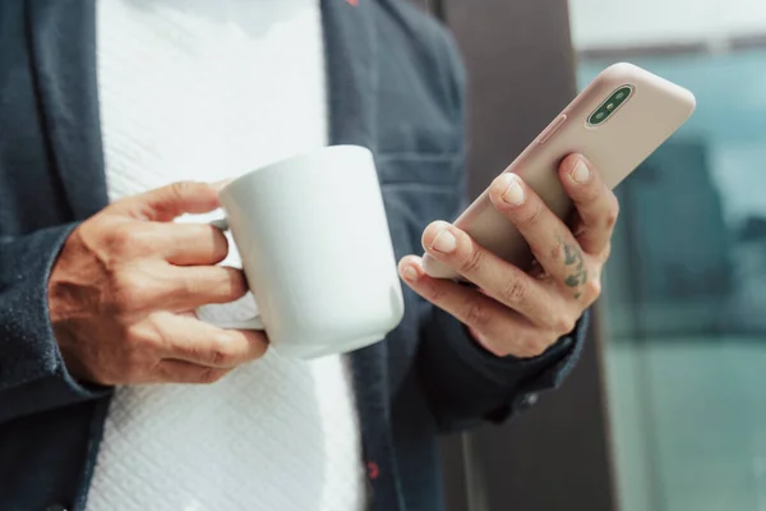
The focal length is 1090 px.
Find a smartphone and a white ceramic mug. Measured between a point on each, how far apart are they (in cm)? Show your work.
Smartphone: at (591, 134), depth ~ 49.7 cm
White ceramic mug: at (315, 251), depth ~ 52.2 cm
Gap across the image ~ 13.7 cm
Depth gap = 52.2 - 49.7 = 2.5 cm
Distance = sqrt(gap across the image**2 + depth gap**2) = sqrt(13.7**2 + 2.5**2) = 13.9 cm
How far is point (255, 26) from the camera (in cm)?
64.9
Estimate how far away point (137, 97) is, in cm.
60.7
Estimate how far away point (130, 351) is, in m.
0.525
